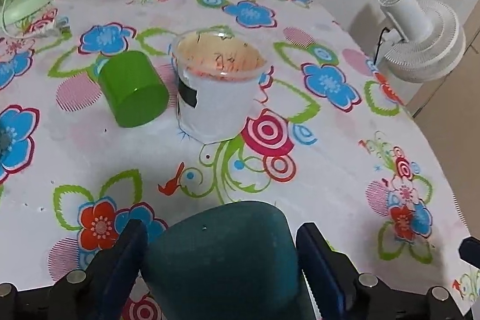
Q: In this image, would the tipped cup near (134, 92) be right or left of the teal cup near (231, 304)?
A: left
Q: Which direction, right or left, would a robot push the tub near (217, 98) to get it to the tipped cup near (134, 92)?
A: left
Q: Is the tub near (217, 98) less than 10 centimeters in width?
A: Yes
